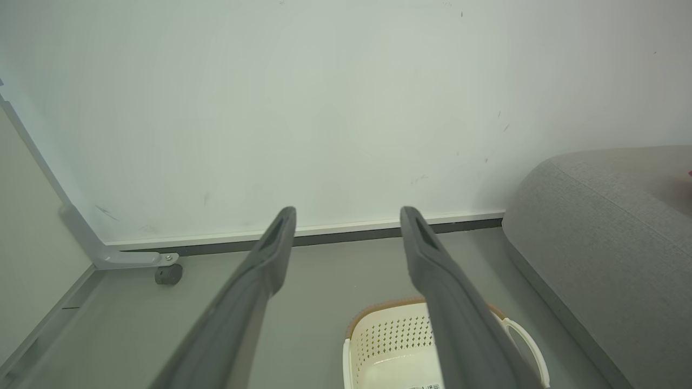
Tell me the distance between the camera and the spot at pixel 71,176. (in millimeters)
615 mm

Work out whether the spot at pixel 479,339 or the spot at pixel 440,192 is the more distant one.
the spot at pixel 440,192

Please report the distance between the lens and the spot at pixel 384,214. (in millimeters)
802 mm

